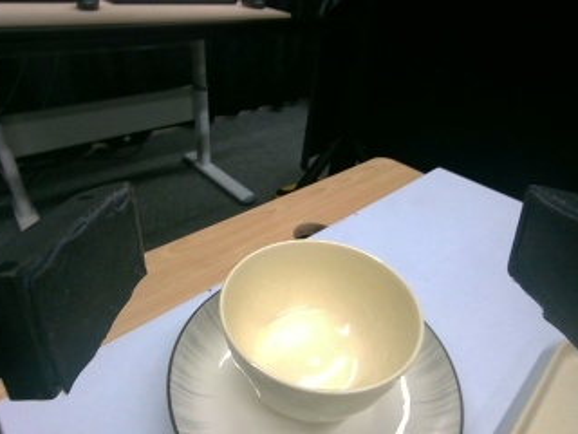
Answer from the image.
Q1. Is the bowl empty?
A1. Yes, it's empty.

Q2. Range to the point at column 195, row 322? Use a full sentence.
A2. The distance from the camera to the point at column 195, row 322 comes out to 27.2cm.

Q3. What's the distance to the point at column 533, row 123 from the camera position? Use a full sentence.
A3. The image puts the point at column 533, row 123 at a depth of 77.3cm.

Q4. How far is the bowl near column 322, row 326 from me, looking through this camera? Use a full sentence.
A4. The camera depth at the bowl near column 322, row 326 is 30.4cm.

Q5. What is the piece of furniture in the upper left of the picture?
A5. It is a desk with light-coloured metal legs.

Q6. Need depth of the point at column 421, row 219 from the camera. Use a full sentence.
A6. The depth of the point at column 421, row 219 is 45.7cm.

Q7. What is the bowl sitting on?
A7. The bowl is sitting on a plate with a dark rim.

